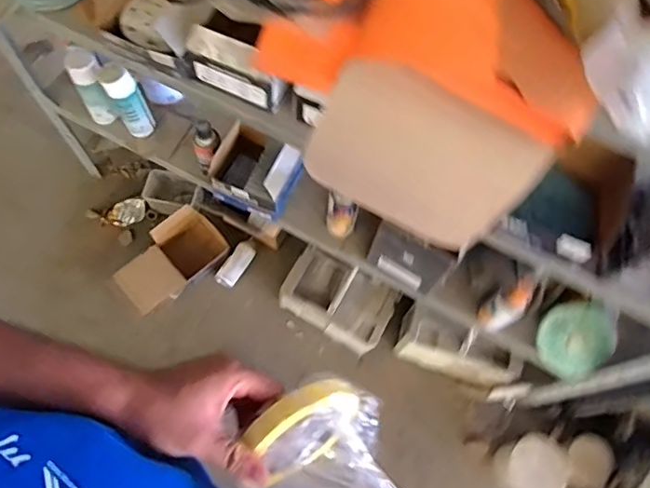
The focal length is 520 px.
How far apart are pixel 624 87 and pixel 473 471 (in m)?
1.203

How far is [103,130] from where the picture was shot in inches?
52.69

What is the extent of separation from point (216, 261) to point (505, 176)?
1111 mm

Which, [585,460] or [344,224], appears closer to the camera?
[344,224]

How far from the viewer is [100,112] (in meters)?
1.257

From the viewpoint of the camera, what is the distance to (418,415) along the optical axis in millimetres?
1433

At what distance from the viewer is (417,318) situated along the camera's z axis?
1.326 m

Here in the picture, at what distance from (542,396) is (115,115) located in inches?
48.14

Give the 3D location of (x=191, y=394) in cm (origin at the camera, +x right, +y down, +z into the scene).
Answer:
(-9.9, 11.1, 39.6)

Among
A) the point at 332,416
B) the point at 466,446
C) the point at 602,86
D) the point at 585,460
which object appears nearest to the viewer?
the point at 332,416

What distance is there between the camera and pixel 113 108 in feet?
4.028

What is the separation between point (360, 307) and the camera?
1.359 m

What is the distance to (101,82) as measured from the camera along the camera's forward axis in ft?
3.653

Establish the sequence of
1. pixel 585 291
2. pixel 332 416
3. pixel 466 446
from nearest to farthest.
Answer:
pixel 332 416 → pixel 585 291 → pixel 466 446

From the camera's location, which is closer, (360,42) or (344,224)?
(360,42)

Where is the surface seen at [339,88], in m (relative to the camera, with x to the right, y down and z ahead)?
(0.016, -0.166, 0.549)

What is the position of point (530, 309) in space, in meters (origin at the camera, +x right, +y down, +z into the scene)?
(0.425, 0.135, 1.093)

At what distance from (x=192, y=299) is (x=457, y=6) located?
1216 millimetres

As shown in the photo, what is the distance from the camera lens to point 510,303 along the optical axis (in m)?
1.029

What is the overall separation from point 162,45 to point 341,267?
2.360 ft

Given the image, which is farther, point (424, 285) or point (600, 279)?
point (424, 285)

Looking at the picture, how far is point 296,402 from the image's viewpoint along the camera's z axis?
1.318 ft

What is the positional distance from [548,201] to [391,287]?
62.6cm
